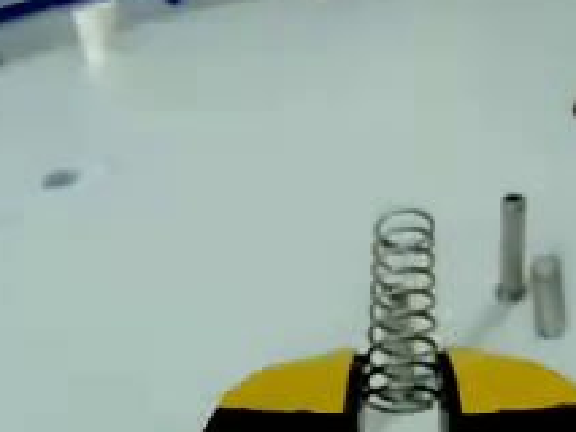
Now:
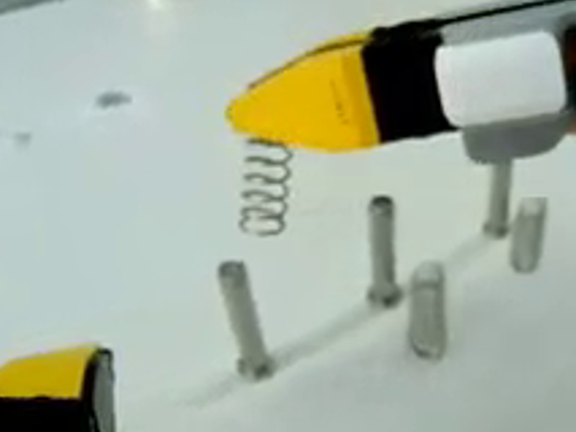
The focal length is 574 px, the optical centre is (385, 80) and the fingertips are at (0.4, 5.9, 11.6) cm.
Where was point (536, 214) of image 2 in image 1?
[551, 274]
